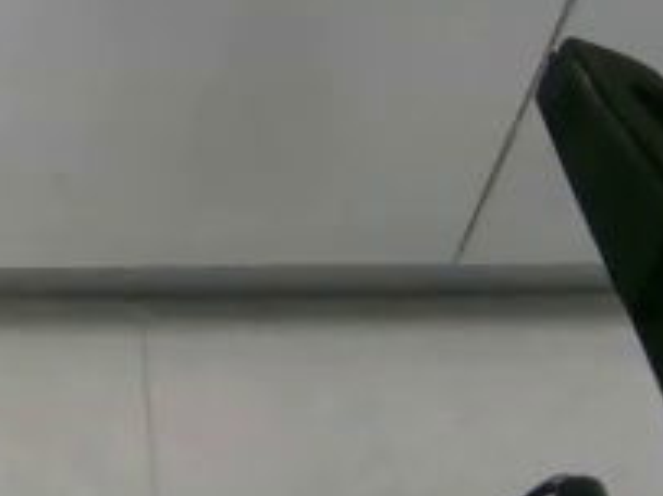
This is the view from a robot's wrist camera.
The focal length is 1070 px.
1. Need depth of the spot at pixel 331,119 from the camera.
693 millimeters
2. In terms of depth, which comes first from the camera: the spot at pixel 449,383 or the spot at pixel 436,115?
the spot at pixel 436,115
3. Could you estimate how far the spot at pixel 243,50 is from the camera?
631 millimeters
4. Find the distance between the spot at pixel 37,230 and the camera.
720 millimeters
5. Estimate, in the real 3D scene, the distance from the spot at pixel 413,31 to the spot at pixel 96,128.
198 millimeters
